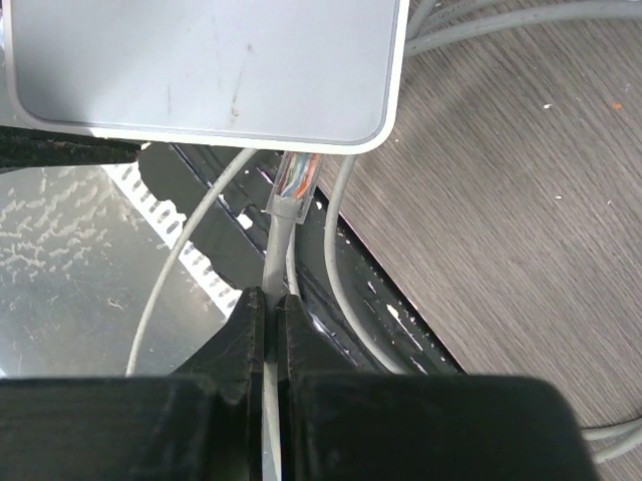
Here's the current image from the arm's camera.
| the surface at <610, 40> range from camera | 22 cm |
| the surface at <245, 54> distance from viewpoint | 11 cm |
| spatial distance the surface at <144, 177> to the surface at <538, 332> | 29 cm |
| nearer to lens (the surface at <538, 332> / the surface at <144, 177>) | the surface at <538, 332> |
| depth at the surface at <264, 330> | 10 cm |
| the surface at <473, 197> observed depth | 26 cm |
